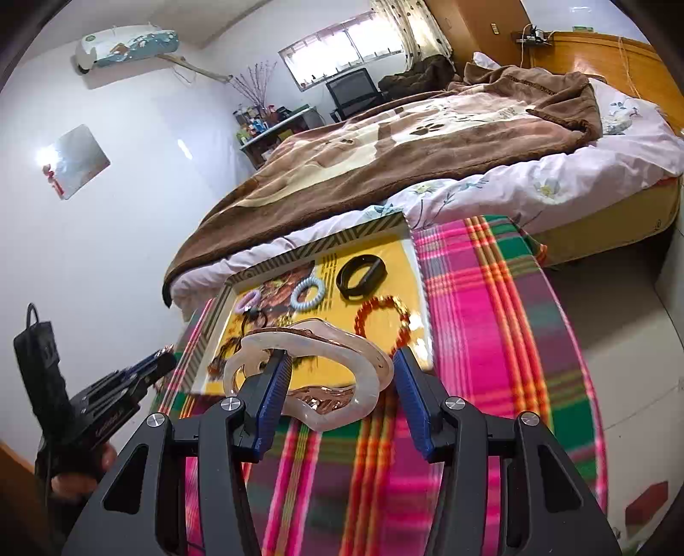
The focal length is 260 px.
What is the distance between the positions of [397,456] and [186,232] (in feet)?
6.001

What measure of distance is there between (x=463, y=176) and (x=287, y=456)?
604mm

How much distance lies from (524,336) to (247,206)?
34.94 inches

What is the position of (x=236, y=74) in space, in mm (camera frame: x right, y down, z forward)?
(-1093, -2255, 1942)

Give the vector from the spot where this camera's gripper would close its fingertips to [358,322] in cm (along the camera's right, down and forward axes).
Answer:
(1.8, 0.0, 14.6)

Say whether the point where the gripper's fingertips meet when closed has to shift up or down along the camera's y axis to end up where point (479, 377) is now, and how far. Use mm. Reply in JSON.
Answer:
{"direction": "down", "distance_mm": 37}

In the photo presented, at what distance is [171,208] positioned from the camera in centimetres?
145.7

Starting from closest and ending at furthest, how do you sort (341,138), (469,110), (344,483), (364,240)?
(344,483)
(364,240)
(469,110)
(341,138)

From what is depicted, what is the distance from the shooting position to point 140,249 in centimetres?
121.6

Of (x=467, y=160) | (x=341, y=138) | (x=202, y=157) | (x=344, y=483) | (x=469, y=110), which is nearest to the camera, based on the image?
(x=344, y=483)

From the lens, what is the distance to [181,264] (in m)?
0.752

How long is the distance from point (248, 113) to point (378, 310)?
2822 millimetres

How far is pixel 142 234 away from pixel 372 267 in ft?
5.127

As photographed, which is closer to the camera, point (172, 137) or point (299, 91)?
point (172, 137)

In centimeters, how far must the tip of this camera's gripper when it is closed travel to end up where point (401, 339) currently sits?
12.7

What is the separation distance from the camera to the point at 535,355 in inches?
6.67

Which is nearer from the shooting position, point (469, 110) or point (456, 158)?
point (456, 158)

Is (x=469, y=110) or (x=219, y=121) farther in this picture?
(x=219, y=121)

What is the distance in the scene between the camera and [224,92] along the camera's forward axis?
2035mm

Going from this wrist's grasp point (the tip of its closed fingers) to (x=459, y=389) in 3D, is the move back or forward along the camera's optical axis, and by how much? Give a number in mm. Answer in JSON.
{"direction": "forward", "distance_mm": 58}

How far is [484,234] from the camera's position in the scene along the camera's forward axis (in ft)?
0.942

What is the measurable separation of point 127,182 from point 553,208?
1955 millimetres

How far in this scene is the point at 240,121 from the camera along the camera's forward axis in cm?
220.3

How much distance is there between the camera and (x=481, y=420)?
0.066 metres

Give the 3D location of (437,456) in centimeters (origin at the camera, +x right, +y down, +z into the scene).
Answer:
(2.9, 5.1, 6.3)

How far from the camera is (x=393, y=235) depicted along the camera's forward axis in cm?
35.9

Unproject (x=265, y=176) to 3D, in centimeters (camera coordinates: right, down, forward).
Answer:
(-32.0, -47.4, 102.9)
